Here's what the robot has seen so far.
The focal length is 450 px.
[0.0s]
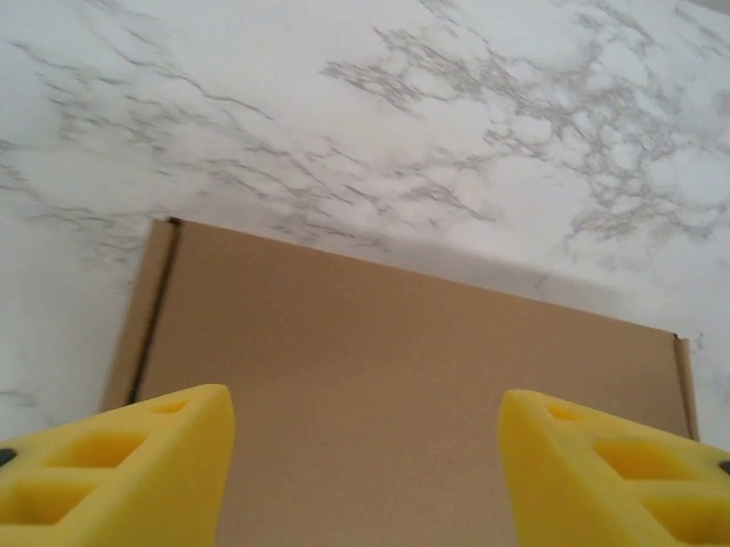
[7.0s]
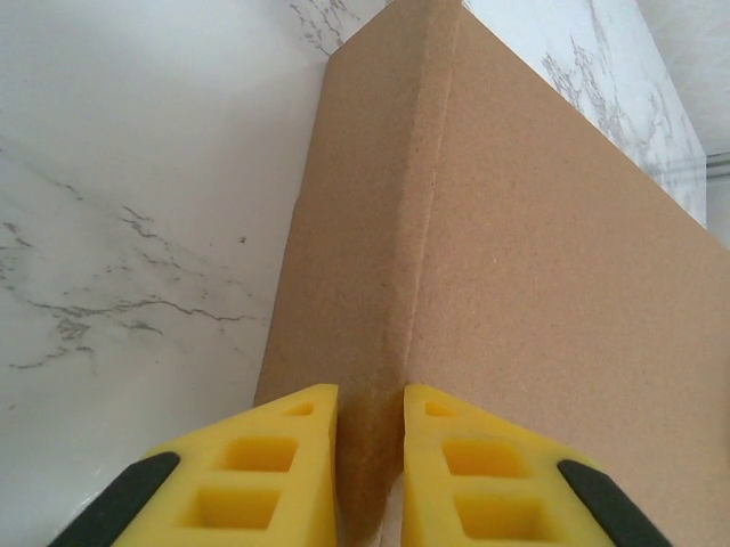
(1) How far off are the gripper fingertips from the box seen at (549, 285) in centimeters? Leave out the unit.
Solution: 7.1
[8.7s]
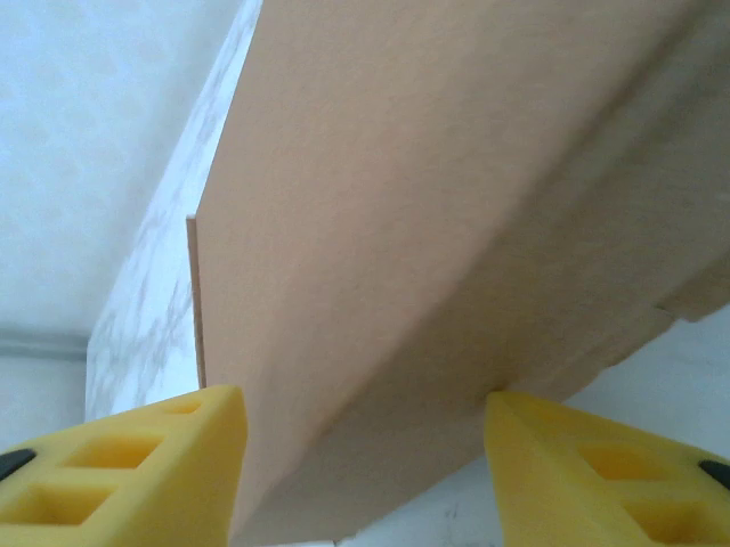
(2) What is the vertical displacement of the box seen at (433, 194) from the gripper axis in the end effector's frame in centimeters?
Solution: 4.8 up
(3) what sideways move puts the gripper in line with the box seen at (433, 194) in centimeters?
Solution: 1.0 to the right
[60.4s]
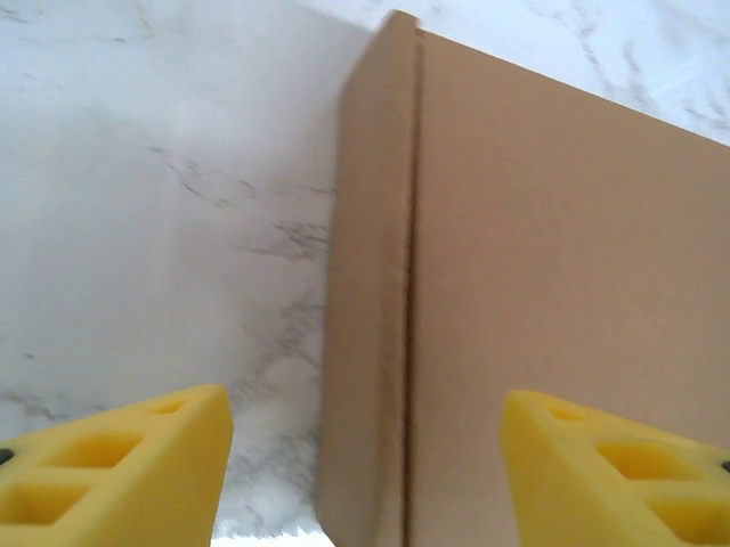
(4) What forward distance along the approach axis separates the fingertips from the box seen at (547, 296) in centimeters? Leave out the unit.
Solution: 5.2
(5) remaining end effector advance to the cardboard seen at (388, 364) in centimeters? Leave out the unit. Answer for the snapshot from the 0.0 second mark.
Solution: 7.7
